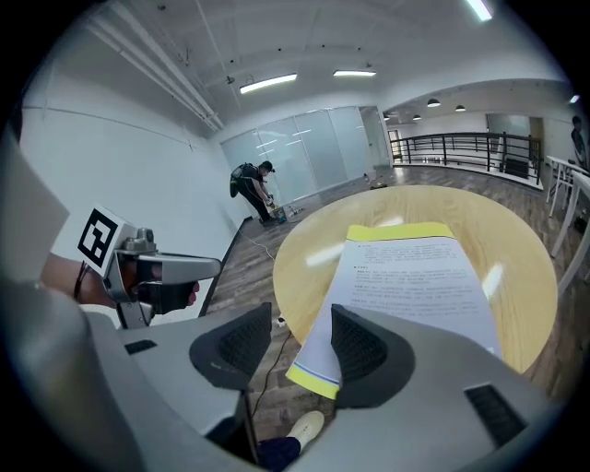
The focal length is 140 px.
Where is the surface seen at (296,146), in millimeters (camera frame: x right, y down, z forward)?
(-61, -2624, 3515)

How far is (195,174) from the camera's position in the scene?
6.568 ft

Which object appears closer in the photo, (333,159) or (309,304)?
(309,304)

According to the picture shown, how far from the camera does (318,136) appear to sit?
351.8 centimetres

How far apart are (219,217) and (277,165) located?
87.28 inches

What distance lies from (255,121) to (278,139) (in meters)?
0.818

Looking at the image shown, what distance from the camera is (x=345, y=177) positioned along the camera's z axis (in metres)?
4.180

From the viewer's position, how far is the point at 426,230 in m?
0.188

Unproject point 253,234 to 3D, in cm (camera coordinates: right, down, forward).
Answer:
(-93.4, -8.9, 278.6)

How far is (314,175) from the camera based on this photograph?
3.970 meters

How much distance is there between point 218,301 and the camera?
1.349 m

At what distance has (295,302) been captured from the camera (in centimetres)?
18.8

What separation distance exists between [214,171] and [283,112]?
8.072 feet

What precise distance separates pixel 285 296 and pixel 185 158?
110.93 inches

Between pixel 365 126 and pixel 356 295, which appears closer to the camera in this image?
pixel 356 295

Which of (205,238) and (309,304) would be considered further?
(205,238)

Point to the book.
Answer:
(416, 276)

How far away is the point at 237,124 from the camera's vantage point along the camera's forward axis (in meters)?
2.946
